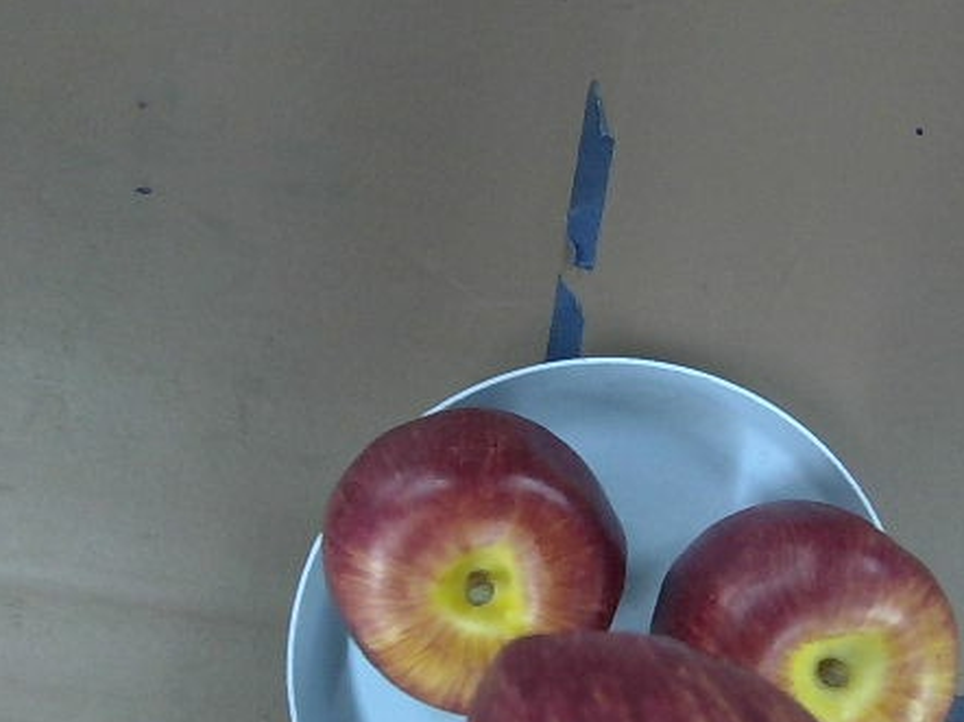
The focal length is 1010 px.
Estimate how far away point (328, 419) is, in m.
0.31
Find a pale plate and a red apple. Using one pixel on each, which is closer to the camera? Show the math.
Pale plate: pixel (683, 446), depth ≈ 30.7 cm
Red apple: pixel (799, 592), depth ≈ 24.8 cm
Depths: 24.8 < 30.7
Closer: red apple
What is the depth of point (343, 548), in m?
0.24
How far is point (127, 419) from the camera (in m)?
0.30
